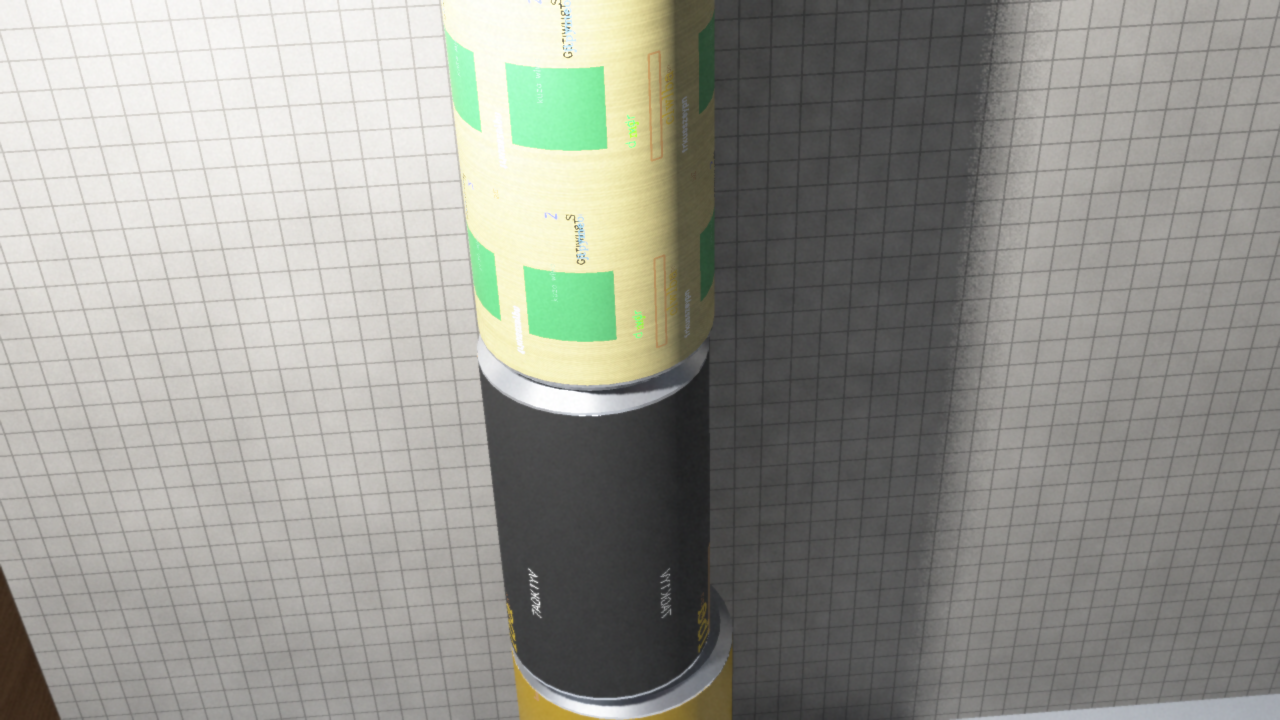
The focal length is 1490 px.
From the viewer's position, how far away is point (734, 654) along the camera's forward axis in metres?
0.609

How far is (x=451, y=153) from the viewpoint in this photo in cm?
46.5

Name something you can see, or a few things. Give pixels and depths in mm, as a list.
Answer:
- can [603, 525]: 421 mm

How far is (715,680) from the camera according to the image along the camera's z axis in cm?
48.3

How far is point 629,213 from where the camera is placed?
0.364m

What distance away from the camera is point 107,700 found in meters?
0.598

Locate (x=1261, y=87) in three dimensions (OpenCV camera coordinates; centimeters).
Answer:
(19.7, -8.6, 47.3)

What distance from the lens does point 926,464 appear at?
1.824 ft

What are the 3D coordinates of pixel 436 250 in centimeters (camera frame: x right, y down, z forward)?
(-6.6, -3.6, 48.6)

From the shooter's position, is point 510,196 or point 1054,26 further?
point 1054,26

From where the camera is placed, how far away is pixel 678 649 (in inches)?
18.26

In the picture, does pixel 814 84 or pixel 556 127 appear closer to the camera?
pixel 556 127

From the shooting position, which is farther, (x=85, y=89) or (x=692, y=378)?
(x=85, y=89)

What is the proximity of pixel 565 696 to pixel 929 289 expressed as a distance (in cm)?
18.3

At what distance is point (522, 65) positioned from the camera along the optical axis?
1.119 ft

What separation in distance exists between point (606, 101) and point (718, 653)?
0.699 feet

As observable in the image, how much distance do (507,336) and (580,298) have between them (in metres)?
0.028

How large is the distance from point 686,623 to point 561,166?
0.169 meters
